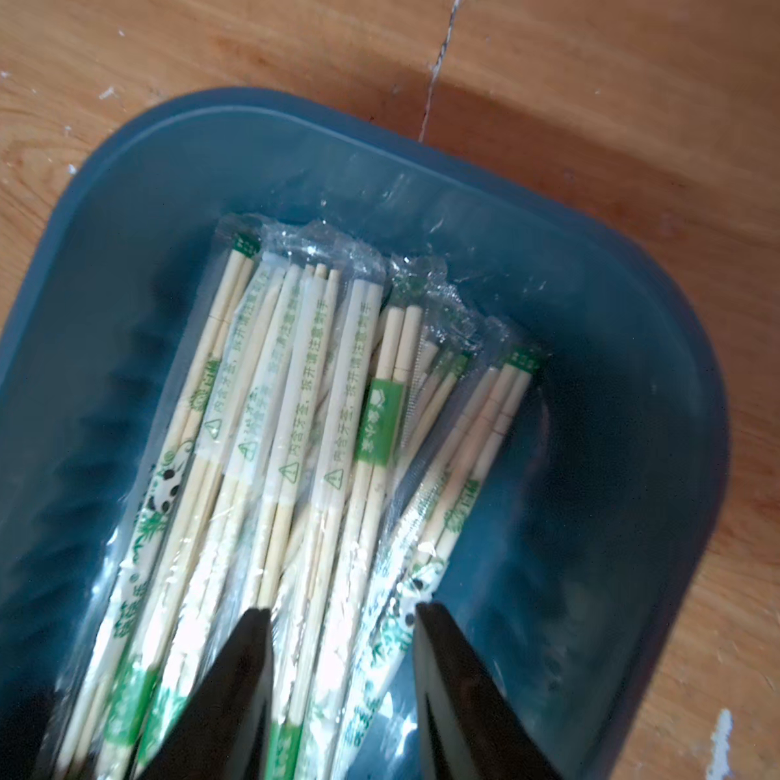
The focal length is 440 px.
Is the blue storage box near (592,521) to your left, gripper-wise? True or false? false
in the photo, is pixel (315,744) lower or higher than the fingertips lower
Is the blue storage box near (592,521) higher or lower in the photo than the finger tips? higher
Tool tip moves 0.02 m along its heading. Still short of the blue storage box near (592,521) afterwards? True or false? true
